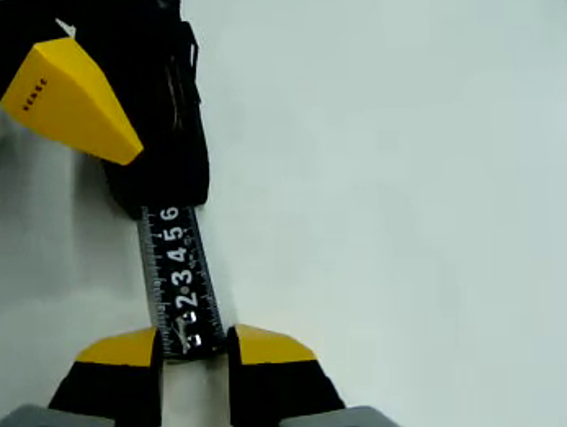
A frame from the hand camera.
> Camera-to-point x=401, y=185 range in m? Just the number.
0.174
> Depth comparison between point x=291, y=169 and point x=167, y=316: which is farther?
point x=291, y=169
> How far away from the viewer does point x=20, y=210 sit in m? Just the number.
0.144
> Please give distance of point x=20, y=210 from point x=451, y=295. Report lengths in m. Just the number.
0.221
> How far from the camera would you say point x=492, y=156 is in m? Just the number.
0.192
